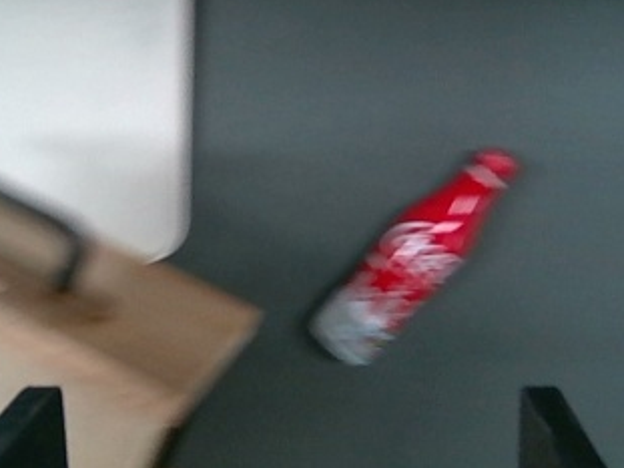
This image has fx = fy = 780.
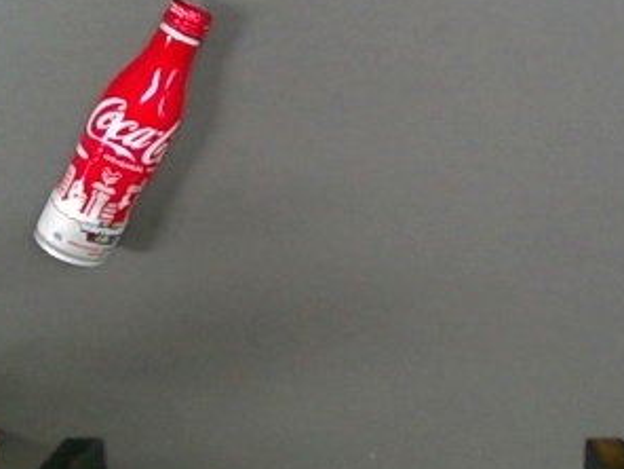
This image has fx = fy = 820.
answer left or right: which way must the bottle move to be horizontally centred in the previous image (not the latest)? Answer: left
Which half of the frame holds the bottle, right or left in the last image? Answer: left
